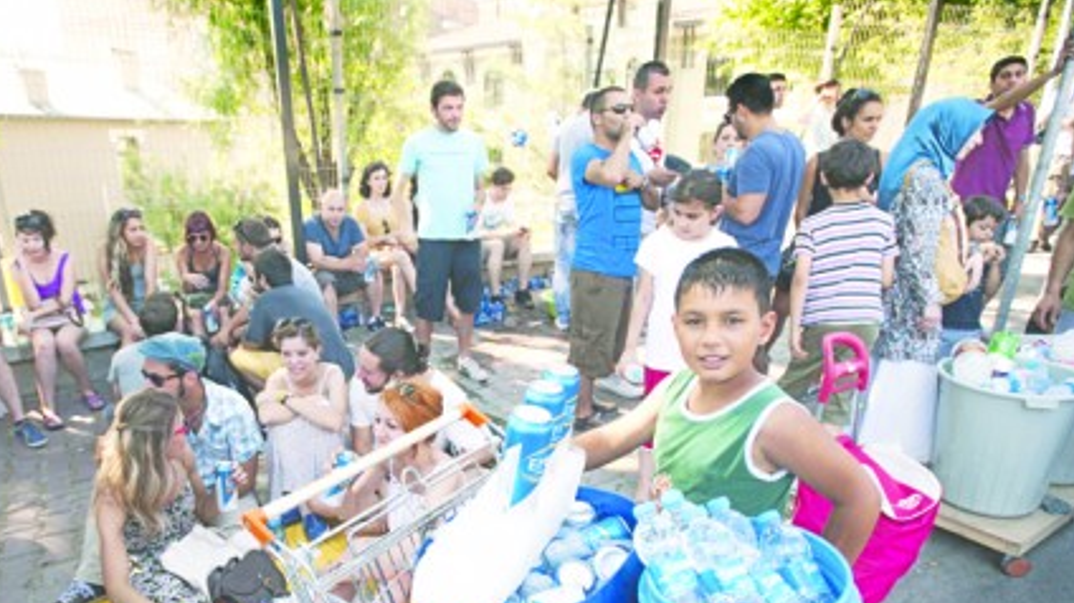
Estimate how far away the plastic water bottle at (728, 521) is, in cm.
145.7
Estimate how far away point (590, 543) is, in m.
1.55
